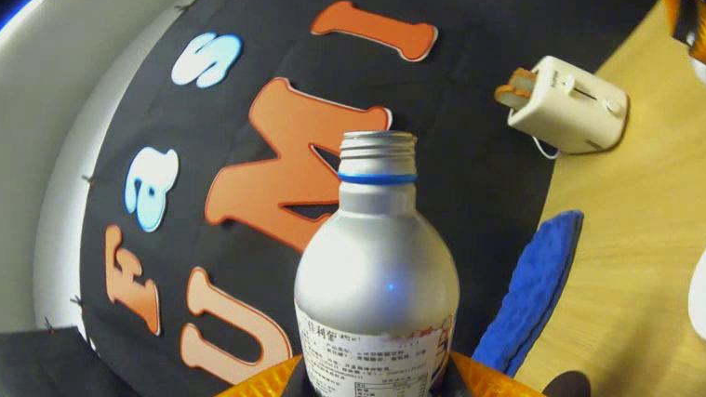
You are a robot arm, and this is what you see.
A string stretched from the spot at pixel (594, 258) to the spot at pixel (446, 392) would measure 337 millimeters.
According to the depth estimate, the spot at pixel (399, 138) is 97 millimeters from the camera.
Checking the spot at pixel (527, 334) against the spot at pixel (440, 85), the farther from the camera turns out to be the spot at pixel (440, 85).
